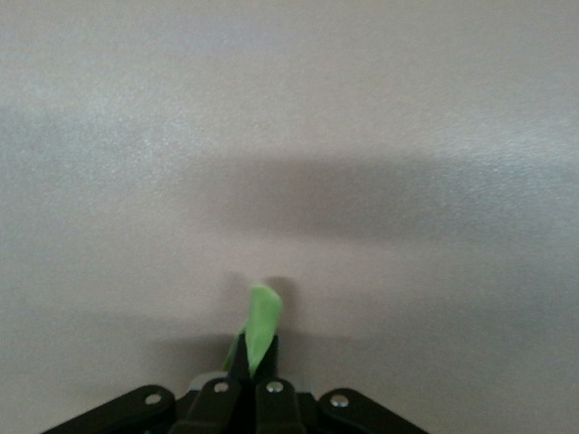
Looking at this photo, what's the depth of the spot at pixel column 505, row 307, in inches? 6.1 in
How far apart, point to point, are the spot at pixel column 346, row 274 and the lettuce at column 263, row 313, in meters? 0.035 m
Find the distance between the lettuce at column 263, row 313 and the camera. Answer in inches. 5.7 in
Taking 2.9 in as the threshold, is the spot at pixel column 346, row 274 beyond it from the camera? yes
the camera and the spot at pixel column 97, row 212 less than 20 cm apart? yes
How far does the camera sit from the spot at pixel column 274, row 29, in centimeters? 13.9 cm
